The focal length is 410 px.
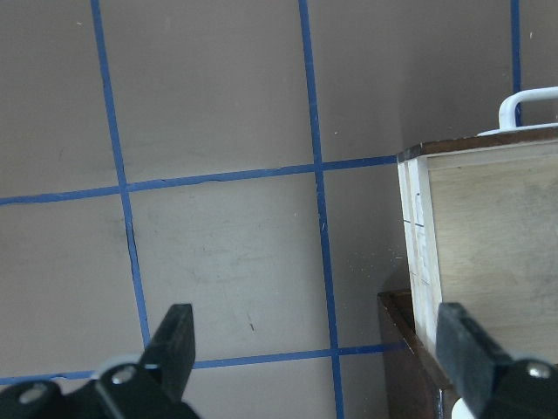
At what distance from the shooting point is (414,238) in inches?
14.21

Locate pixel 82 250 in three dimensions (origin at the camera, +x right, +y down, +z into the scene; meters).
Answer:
(-0.254, 0.052, 0.509)

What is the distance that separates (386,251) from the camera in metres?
0.503

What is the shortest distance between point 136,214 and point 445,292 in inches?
14.26

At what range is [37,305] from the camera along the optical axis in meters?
0.519

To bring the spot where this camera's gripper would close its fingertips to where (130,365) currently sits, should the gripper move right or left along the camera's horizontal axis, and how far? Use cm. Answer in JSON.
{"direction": "left", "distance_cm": 5.1}

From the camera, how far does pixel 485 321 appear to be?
379 millimetres

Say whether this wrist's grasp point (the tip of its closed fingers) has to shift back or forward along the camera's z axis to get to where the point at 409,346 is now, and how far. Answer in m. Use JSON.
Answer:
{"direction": "forward", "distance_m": 0.209}

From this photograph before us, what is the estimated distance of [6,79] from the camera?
483mm

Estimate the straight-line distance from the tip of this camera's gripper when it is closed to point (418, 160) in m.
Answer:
0.206

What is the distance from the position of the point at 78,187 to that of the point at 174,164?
123mm

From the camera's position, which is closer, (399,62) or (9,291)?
(399,62)

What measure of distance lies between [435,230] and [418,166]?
0.081 m

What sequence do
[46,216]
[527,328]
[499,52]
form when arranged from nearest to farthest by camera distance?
[527,328] < [499,52] < [46,216]

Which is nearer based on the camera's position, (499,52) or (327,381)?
(499,52)

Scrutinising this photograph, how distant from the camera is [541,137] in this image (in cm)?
30.7

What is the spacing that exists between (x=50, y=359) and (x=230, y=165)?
0.347 m

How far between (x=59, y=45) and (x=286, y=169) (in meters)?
0.304

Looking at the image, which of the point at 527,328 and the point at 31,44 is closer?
the point at 527,328

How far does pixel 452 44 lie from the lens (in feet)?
1.543

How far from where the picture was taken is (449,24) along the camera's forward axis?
0.467 meters

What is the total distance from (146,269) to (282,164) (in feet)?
0.708

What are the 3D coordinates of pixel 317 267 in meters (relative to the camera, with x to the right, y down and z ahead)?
(0.040, 0.073, 0.507)

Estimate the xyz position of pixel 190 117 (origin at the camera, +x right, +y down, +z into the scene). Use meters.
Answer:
(-0.113, -0.109, 0.486)

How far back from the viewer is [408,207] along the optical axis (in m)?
0.368

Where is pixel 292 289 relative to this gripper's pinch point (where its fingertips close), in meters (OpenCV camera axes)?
(-0.003, 0.062, 0.352)

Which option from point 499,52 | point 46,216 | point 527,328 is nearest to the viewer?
point 527,328
